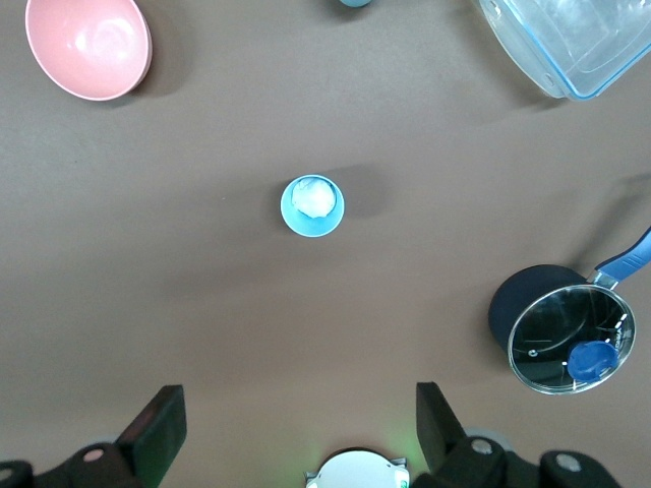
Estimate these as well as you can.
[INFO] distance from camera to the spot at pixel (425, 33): 49.0 cm.
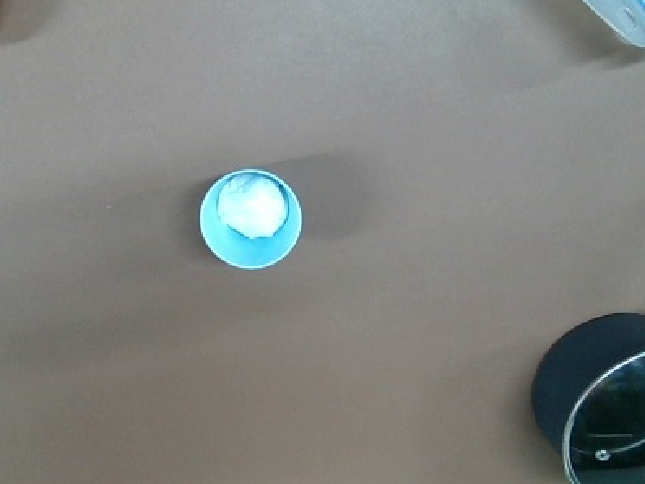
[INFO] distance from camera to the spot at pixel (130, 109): 52.6 cm.
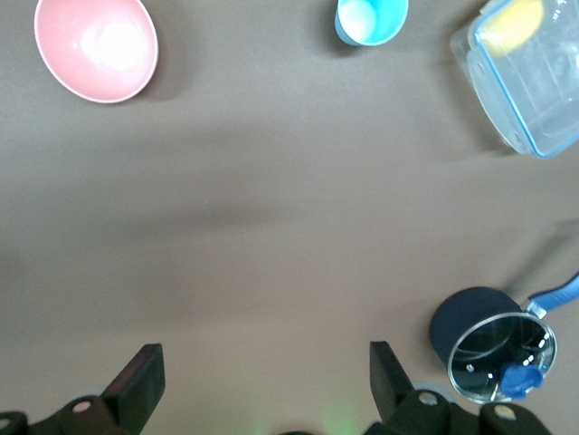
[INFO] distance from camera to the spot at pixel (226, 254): 55.0 cm.
